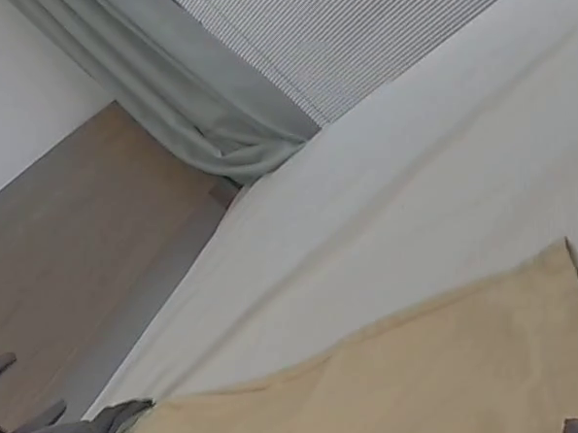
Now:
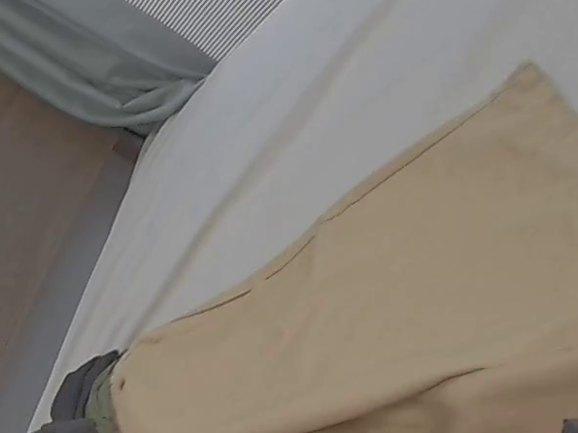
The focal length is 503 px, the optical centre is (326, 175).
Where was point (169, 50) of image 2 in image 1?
[275, 111]
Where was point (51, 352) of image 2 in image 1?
[102, 379]
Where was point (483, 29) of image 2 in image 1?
[538, 182]
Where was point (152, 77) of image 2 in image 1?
[255, 133]
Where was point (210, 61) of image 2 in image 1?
[313, 127]
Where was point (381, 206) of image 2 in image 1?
[393, 348]
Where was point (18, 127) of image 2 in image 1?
[124, 158]
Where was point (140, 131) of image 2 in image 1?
[237, 181]
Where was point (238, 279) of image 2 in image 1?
[264, 370]
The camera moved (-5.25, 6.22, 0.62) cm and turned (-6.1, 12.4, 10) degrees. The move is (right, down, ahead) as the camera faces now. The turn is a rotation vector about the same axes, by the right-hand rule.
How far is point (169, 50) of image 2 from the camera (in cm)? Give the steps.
Match in image 1: (275, 111)
Lens distortion: too large to triangulate
Estimated depth ≈ 125.2 cm
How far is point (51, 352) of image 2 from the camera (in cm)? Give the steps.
Match in image 1: (102, 379)
Lens distortion: too large to triangulate
Estimated depth ≈ 94.5 cm
